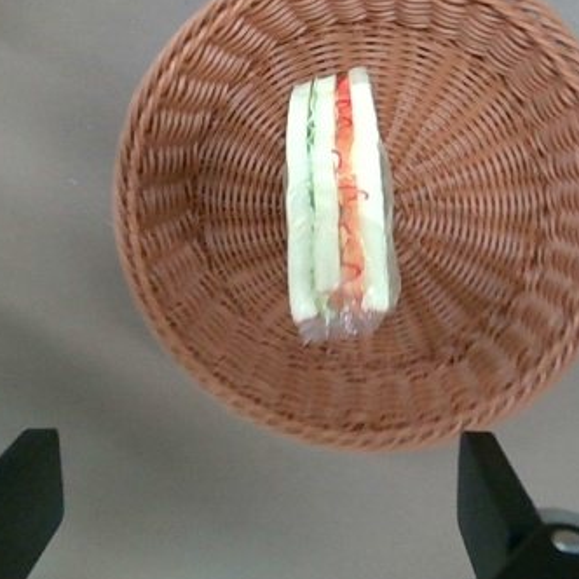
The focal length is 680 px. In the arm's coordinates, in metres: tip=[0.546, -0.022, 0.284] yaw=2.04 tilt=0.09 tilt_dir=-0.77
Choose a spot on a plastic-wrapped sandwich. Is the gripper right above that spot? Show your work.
Plastic-wrapped sandwich: at (342, 276)
Where the gripper would land: (317, 267)
Offset right in the image ≈ 0.012 m
Offset up in the image ≈ -0.004 m
Image right, in the arm's axes = (cos(yaw), sin(yaw)) = (cos(2.04), sin(2.04)) = (-0.452, 0.892)
Image up, in the arm's axes = (-sin(yaw), cos(yaw)) = (-0.892, -0.452)
Move = offset right × image right + offset up × image up = 0.012 × (-0.452, 0.892) + (-0.004) × (-0.892, -0.452) = (-0.002, 0.013) m
New position = tip + move = (0.546, -0.022) + (-0.002, 0.013) = (0.544, -0.009) m
Distance to move = √((-0.002)² + 0.013²) = 0.013 m
Lined up (within 0.02 m)? 0.013 < 0.02, so yes
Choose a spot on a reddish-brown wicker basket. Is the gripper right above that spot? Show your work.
Reddish-brown wicker basket: at (503, 126)
Where the gripper would land: (317, 267)
Offset right in the image ≈ 0.103 m
Offset up in the image ≈ 0.061 m
Image right, in the arm's axes = (cos(yaw), sin(yaw)) = (cos(2.04), sin(2.04)) = (-0.452, 0.892)
Image up, in the arm's axes = (-sin(yaw), cos(yaw)) = (-0.892, -0.452)
Move = offset right × image right + offset up × image up = 0.103 × (-0.452, 0.892) + 0.061 × (-0.892, -0.452) = (-0.101, 0.064) m
New position = tip + move = (0.546, -0.022) + (-0.101, 0.064) = (0.445, 0.042) m
Distance to move = √((-0.101)² + 0.064²) = 0.120 m
Lined up (within 0.02 m)? 0.120 ≥ 0.02, so no
